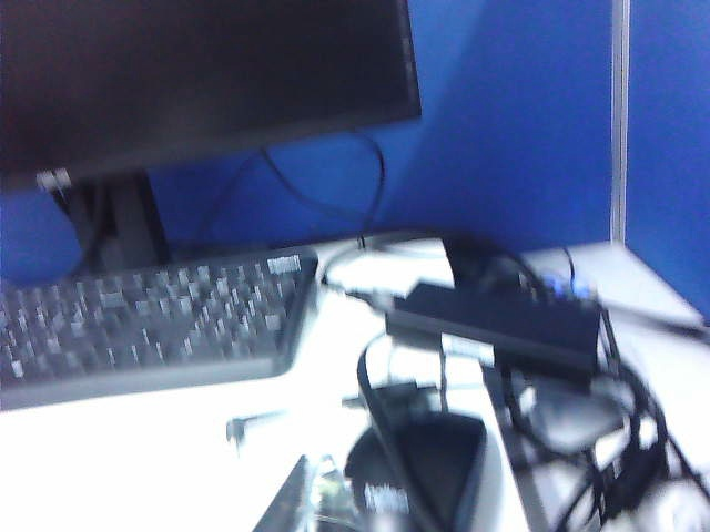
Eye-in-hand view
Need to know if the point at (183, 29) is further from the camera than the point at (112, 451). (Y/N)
Y
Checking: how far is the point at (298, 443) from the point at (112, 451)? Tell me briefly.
Estimated: 11.9 centimeters.
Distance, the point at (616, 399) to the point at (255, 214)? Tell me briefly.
42.7 centimeters or so.
